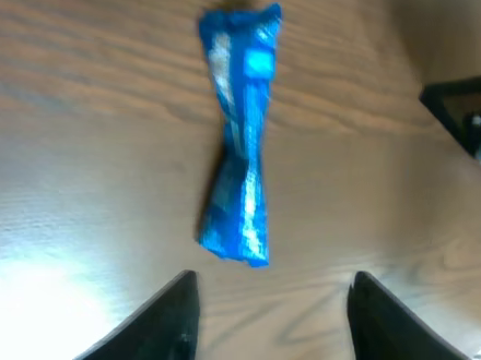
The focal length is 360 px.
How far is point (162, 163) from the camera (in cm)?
26.3
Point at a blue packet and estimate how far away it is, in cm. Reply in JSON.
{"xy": [238, 33], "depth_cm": 24.2}
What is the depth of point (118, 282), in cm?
26.2
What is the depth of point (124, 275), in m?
0.26
